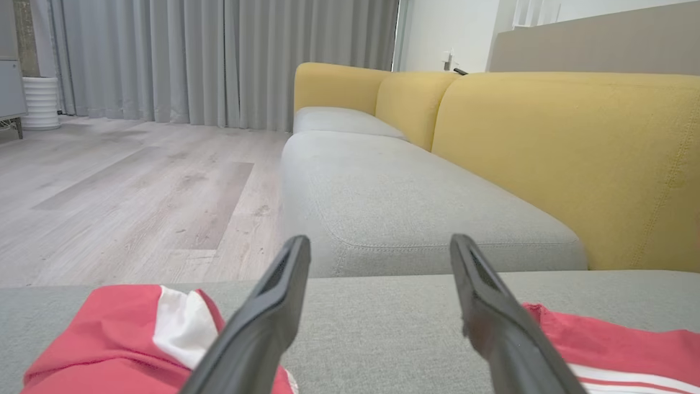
the yellow backrest at pixel (x=601, y=152) depth estimate: 0.71 metres
closest between the garment at pixel (x=636, y=360) and the point at (x=373, y=285): the garment at pixel (x=636, y=360)
the garment at pixel (x=636, y=360) distance from the yellow backrest at pixel (x=601, y=152): 0.62 metres
depth of the point at (x=111, y=156): 2.12 metres
